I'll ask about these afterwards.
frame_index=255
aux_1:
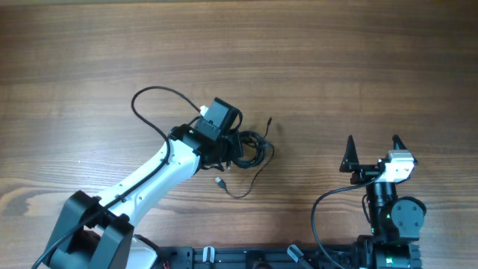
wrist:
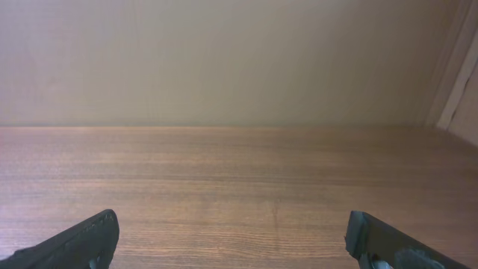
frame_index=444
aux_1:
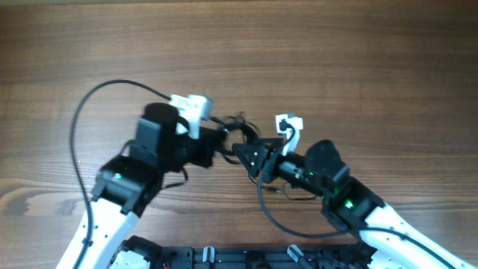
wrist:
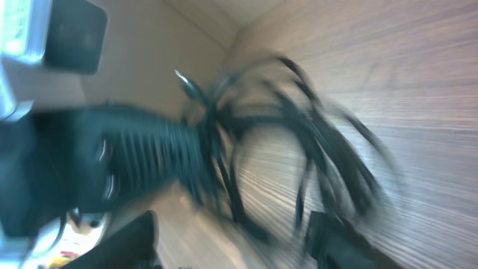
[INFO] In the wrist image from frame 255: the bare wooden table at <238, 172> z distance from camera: 44.6 cm
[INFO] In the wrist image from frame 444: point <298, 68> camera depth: 50.1 cm
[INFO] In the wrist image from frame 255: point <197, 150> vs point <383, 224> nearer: Point <383, 224>
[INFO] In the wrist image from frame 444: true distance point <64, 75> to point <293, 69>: 44.8 cm
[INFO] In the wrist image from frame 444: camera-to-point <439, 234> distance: 21.3 cm
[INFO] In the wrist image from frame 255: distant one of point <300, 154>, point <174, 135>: Point <174, 135>
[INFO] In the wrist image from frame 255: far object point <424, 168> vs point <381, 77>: Point <381, 77>
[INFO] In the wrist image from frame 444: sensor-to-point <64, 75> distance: 13.6 cm
